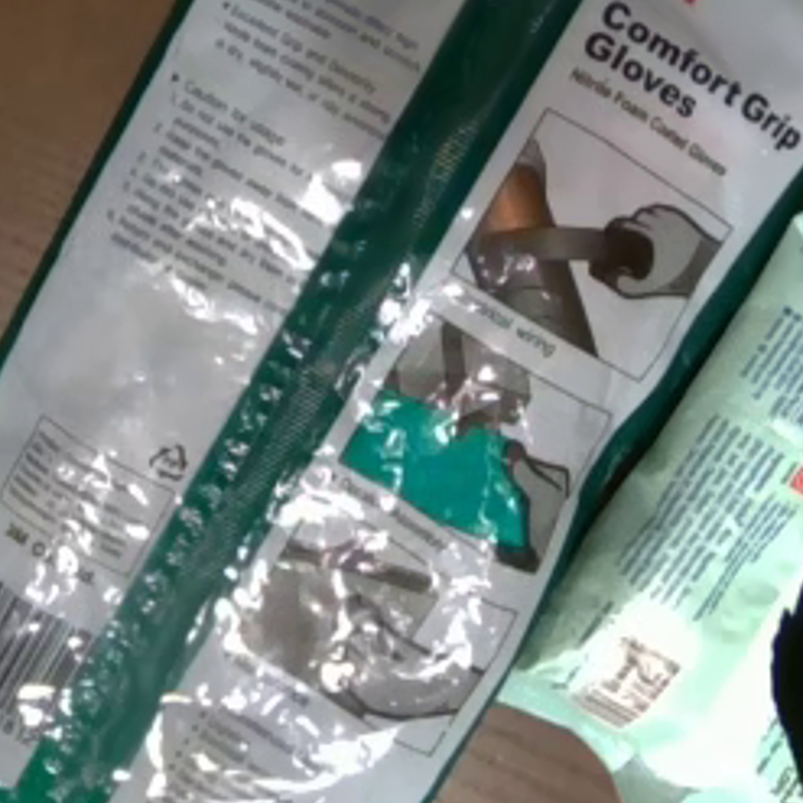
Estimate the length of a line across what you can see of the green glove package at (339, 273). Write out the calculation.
Real size: about 12.9 cm
Endpoints: (112, 133), (629, 453)
Size in the image = sqrt((629 - 112)^2 + (453 - 133)^2) = 608 px
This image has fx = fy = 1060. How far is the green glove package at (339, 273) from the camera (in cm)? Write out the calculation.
Depth = focal length * real size / size in the image = 1060 * 12.9 / 608 = 22.5 cm
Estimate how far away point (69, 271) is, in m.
0.229
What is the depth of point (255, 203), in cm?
22.2
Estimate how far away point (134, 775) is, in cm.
23.7
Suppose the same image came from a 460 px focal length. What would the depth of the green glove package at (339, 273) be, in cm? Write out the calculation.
Depth = focal length * real size / size in the image = 460 * 12.9 / 608 = 9.8 cm
